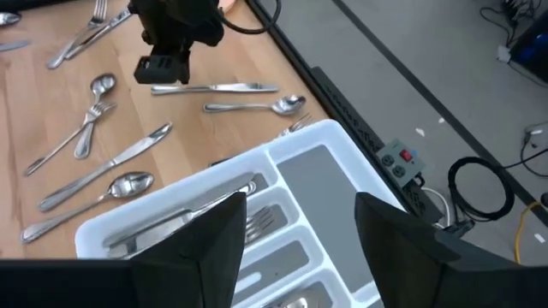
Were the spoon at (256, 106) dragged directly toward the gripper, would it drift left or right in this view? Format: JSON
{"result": "right"}
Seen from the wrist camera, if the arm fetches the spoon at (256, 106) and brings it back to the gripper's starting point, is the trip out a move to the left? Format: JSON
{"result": "yes"}
